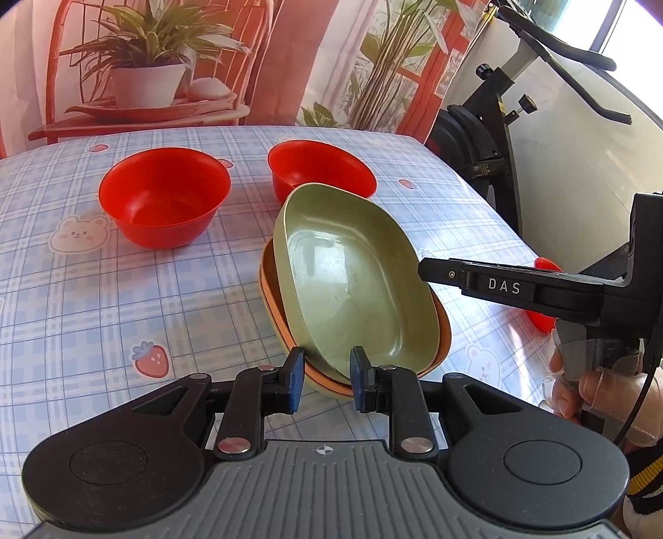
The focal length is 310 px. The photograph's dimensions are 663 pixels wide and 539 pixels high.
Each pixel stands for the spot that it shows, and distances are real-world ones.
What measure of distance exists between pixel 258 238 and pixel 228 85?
43.3cm

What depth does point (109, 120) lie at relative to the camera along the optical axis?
16.94 inches

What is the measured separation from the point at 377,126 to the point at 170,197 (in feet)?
2.11

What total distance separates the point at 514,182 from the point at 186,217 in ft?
2.70

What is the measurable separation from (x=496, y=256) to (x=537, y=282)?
304mm

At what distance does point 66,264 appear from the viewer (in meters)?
0.20

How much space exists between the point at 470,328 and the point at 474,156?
0.70 m

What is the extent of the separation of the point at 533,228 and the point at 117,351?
3.919 ft

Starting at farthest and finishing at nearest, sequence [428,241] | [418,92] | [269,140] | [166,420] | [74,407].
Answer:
[418,92]
[269,140]
[428,241]
[74,407]
[166,420]

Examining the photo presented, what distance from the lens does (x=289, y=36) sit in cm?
46.5

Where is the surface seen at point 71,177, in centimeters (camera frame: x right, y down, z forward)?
(-30.1, -12.2, 26.1)

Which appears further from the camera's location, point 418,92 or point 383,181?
point 418,92

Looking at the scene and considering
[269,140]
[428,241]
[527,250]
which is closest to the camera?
[428,241]

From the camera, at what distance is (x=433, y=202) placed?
44.2 centimetres

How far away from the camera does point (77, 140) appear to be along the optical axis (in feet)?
1.02

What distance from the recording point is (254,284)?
0.25 metres

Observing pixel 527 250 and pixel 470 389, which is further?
pixel 527 250

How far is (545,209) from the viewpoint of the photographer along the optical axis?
34.27 inches

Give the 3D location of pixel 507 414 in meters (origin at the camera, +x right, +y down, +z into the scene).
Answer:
(0.047, 0.034, 0.064)

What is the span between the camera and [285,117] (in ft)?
2.08

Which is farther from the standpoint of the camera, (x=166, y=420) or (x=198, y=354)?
(x=198, y=354)

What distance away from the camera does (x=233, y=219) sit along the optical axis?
293mm

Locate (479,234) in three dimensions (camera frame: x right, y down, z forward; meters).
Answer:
(0.236, -0.069, 0.429)
